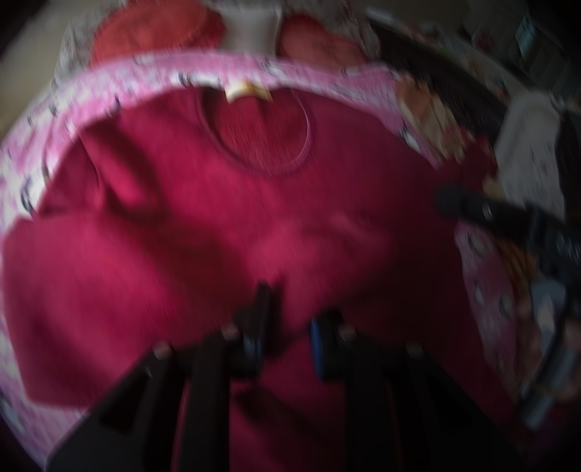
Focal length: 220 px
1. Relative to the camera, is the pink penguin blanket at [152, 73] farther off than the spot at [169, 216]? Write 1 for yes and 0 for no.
1
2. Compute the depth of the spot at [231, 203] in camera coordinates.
15.6 cm.
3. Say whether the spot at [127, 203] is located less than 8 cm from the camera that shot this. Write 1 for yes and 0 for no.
0
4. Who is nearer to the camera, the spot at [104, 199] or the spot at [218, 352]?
The spot at [218, 352].
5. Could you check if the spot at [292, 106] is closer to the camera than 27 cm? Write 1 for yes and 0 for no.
1
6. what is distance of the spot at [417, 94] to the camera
35.9 cm.
